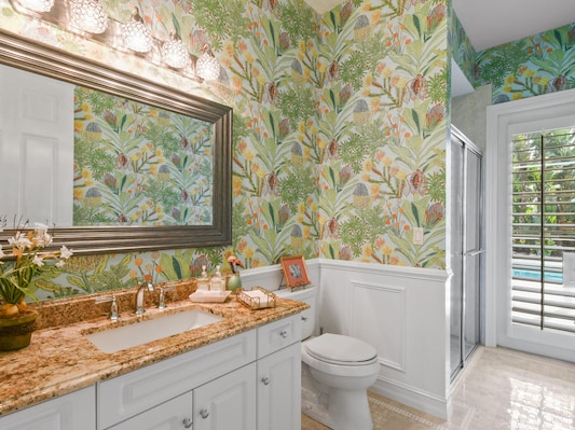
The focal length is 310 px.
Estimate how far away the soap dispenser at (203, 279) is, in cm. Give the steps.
Edge pixels: (203, 265), (203, 291)
Actual size ~ 14.3 cm
Size in pixels = 291 - 265 = 26 px
Distance from the camera = focal length * actual size / size in pixels = 310 * 14.3 / 26 = 170.5 cm
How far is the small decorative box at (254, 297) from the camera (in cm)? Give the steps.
Edge pixels: (238, 300), (275, 295)
Actual size ~ 19.3 cm
Size in pixels = sqrt((275 - 238)**2 + (300 - 295)**2) = 37 px
Distance from the camera = focal length * actual size / size in pixels = 310 * 19.3 / 37 = 161.7 cm
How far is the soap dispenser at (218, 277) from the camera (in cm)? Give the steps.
Edge pixels: (218, 265), (218, 290)
Actual size ~ 13.7 cm
Size in pixels = 290 - 265 = 25 px
Distance from the camera = focal length * actual size / size in pixels = 310 * 13.7 / 25 = 169.9 cm
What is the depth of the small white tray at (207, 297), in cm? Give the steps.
Edge pixels: (189, 296), (230, 296)
Actual size ~ 21.3 cm
Size in pixels = 230 - 189 = 41 px
Distance from the camera = focal length * actual size / size in pixels = 310 * 21.3 / 41 = 161.0 cm
